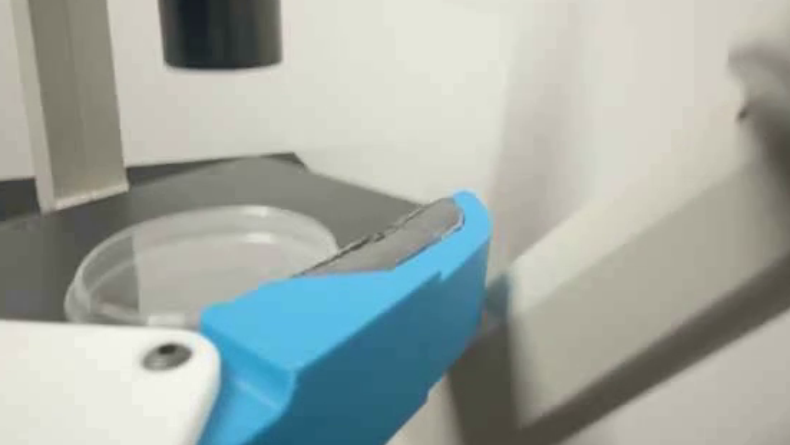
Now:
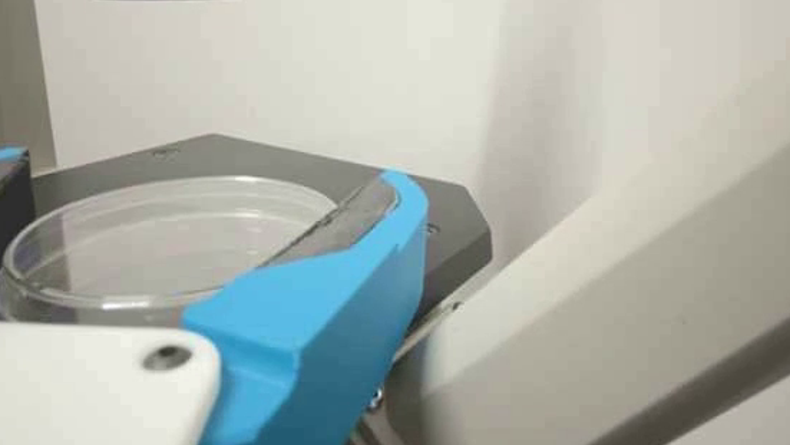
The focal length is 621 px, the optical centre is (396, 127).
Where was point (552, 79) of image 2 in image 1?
[525, 158]
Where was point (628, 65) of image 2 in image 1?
[587, 149]
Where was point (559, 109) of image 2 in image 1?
[531, 184]
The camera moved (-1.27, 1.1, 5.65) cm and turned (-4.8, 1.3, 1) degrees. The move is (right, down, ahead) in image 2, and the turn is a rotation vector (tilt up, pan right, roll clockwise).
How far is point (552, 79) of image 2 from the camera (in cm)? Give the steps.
In image 1: (525, 158)
Lens distortion: small
With the camera's turn undone = (525, 158) rotated by (4.8, -1.3, -1) degrees = (510, 104)
Shift in x = 510 - 552 = -42 px
Pixels from centre = 510 - 396 = 114 px
Depth = (focal length * move right - pixels from centre * move ahead) / shift = (621 * (-1.27) - 114 * 5.65) / (-42) = (-788.67 - 644.1) / (-42) = -1432.77 / (-42) = 34.1 cm
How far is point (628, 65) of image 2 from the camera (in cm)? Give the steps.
In image 1: (587, 149)
Lens distortion: small
With the camera's turn undone = (587, 149) rotated by (4.8, -1.3, -1) degrees = (572, 94)
Shift in x = 572 - 628 = -56 px
Pixels from centre = 572 - 396 = 176 px
Depth = (focal length * move right - pixels from centre * move ahead) / shift = (621 * (-1.27) - 176 * 5.65) / (-56) = (-788.67 - 994.4) / (-56) = -1783.07 / (-56) = 31.8 cm
